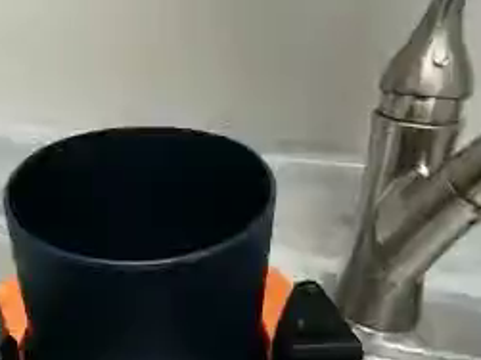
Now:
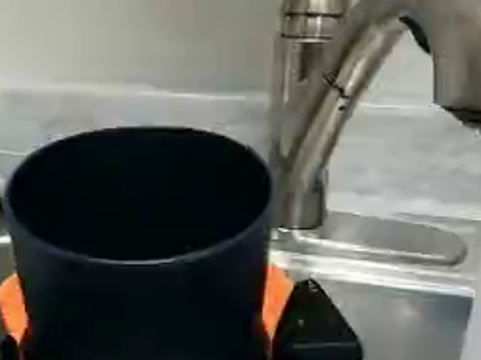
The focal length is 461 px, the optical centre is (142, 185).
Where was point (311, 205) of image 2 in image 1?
[406, 311]
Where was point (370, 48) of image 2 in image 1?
out of view
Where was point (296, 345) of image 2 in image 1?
on the gripper
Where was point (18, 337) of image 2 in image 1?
on the gripper
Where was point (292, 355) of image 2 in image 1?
on the gripper
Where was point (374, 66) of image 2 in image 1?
out of view
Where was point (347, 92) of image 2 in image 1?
out of view
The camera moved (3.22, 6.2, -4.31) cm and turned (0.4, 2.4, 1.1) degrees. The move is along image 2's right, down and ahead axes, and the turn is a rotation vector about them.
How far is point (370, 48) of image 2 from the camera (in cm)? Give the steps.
Match in image 1: out of view, so can't triangulate
Estimated depth ≈ 23.0 cm
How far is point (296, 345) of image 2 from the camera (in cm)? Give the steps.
Match in image 1: it moves with the camera, so can't triangulate
Estimated depth ≈ 12.1 cm
